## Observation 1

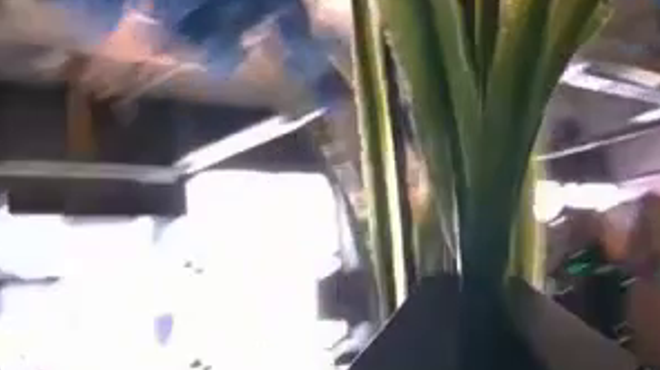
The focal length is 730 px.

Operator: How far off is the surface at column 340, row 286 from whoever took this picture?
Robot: Roughly 14.9 feet
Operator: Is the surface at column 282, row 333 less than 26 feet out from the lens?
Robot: Yep
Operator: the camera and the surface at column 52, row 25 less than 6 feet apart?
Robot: Nope
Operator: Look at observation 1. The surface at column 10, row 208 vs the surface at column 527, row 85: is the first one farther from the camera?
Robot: Yep
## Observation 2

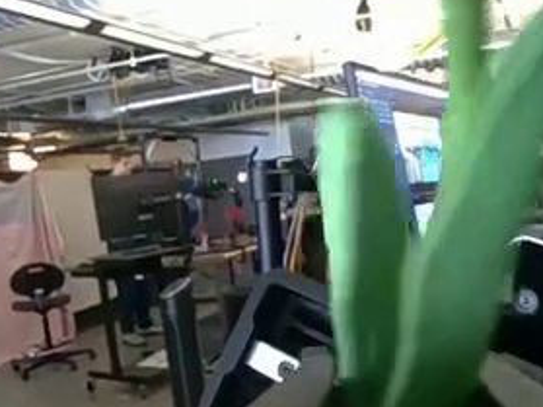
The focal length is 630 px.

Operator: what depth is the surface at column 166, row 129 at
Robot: Roughly 18.8 feet
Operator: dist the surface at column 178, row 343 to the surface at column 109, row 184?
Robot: Roughly 7.2 feet
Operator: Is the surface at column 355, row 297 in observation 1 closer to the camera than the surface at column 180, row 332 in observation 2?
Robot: Nope
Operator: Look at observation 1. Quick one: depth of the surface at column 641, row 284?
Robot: Roughly 13.5 feet
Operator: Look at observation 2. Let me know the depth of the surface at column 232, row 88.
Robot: Roughly 18.3 feet
